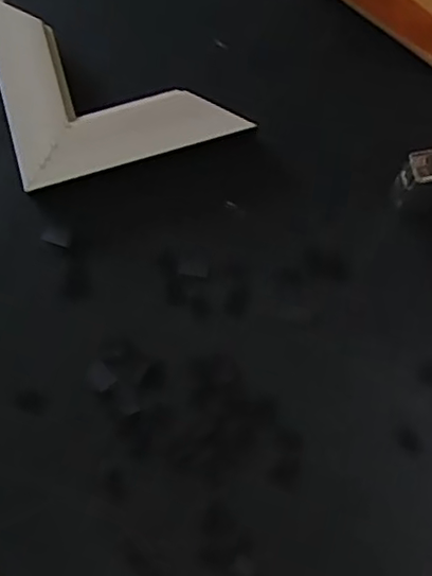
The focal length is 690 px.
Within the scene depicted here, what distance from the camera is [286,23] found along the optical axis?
2.011ft

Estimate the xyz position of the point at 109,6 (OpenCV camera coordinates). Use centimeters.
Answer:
(-9.8, -25.8, 61.6)

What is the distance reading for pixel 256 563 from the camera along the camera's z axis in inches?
20.48

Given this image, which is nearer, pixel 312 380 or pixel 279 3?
pixel 312 380

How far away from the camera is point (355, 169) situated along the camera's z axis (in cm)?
58.5

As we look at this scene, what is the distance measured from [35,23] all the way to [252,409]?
382 millimetres

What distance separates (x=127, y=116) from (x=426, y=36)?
0.851 feet

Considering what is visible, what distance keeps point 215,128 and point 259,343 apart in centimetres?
18.2

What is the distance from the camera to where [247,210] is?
584mm

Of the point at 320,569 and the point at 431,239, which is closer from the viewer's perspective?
the point at 320,569

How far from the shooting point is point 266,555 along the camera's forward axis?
52.1cm

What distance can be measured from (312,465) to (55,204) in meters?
0.30

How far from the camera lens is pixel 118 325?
0.57 metres

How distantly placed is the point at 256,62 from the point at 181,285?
8.27 inches

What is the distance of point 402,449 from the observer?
545mm

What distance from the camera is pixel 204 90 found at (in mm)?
586

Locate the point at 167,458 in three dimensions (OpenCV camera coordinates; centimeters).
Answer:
(-3.7, 13.1, 54.2)

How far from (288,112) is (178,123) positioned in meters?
0.10

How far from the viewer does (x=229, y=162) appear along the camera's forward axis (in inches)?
22.85

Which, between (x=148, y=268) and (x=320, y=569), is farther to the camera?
(x=148, y=268)

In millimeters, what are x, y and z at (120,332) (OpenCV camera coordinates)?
(-78, 36, 565)
